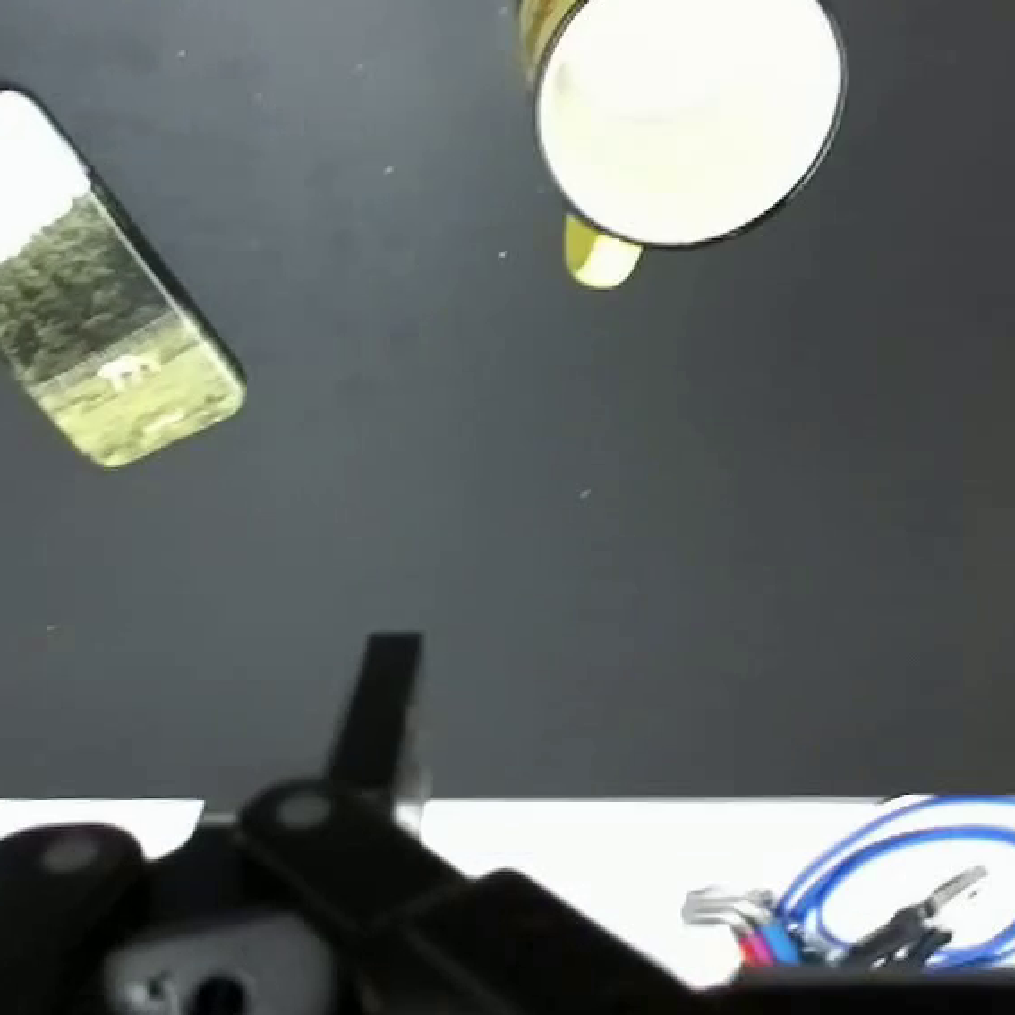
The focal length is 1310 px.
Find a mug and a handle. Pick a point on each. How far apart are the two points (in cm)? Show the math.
Mug: pixel (681, 45), depth ≈ 38.3 cm
Handle: pixel (600, 256), depth ≈ 44.4 cm
Difference across the image ≈ 5.3 cm
Depth difference = 44.4 - 38.3 = 6.1 cm
Total distance = sqrt(difference across the image^2 + depth difference^2) = sqrt(5.3^2 + 6.1^2) = 8.1 cm
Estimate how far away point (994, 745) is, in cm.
75.8
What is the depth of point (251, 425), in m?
0.56
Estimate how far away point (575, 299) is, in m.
0.54
